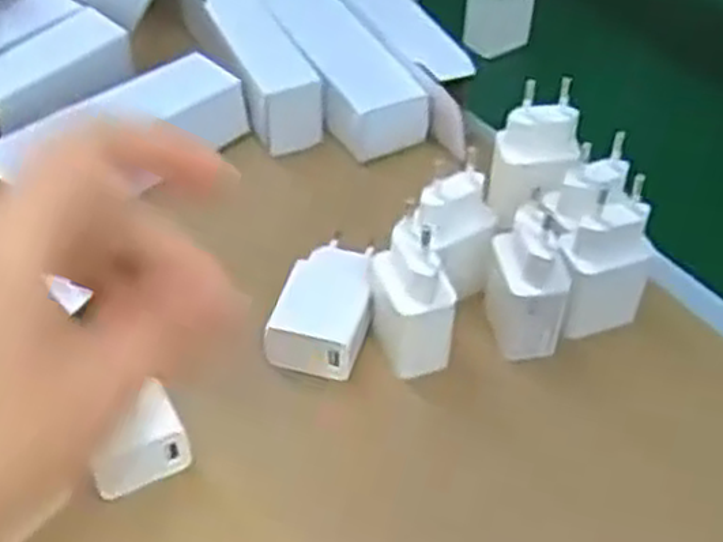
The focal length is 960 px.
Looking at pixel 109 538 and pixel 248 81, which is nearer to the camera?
pixel 109 538

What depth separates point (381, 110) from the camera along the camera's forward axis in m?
0.529

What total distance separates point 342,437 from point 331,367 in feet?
0.106

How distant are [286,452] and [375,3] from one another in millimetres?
299

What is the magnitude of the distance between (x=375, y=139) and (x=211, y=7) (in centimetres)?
12.1

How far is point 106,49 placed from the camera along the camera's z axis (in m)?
0.542

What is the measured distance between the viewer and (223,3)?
0.563 m

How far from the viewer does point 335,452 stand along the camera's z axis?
0.408m

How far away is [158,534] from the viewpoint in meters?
0.372

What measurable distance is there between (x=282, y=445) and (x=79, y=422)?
0.193 metres

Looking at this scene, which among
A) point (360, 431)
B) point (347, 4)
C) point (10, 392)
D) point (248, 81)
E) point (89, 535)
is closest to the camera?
point (10, 392)

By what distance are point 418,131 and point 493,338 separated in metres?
0.147

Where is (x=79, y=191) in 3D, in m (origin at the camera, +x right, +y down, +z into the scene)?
(-0.063, -0.017, 0.219)

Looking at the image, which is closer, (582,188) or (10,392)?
(10,392)

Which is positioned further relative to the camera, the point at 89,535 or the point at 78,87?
the point at 78,87

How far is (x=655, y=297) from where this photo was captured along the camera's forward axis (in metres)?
0.461

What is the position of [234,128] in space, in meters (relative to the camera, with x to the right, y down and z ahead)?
(-0.070, -0.078, 0.545)

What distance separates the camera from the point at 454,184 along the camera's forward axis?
1.412 feet

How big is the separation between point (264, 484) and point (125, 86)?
0.251 meters

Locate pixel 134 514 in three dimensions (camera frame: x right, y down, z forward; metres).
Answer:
(-0.089, 0.095, 0.374)

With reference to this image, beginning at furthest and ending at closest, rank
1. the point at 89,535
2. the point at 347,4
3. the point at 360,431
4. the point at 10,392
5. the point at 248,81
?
the point at 347,4
the point at 248,81
the point at 360,431
the point at 89,535
the point at 10,392

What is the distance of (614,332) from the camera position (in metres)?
0.447

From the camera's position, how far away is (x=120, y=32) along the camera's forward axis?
21.59 inches
